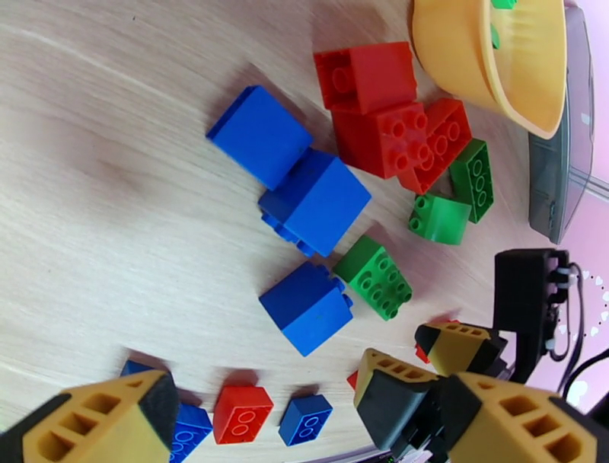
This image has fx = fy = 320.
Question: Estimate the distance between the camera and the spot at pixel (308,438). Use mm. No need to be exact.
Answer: 248

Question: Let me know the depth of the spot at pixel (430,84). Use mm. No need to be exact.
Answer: 186

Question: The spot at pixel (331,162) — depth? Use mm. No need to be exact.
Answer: 136

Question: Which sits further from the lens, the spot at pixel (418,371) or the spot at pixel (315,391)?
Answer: spot at pixel (315,391)

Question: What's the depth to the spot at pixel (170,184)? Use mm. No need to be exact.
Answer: 135

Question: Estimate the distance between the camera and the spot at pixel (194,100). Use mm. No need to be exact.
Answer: 124

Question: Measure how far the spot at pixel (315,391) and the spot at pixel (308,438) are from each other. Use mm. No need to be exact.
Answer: 49

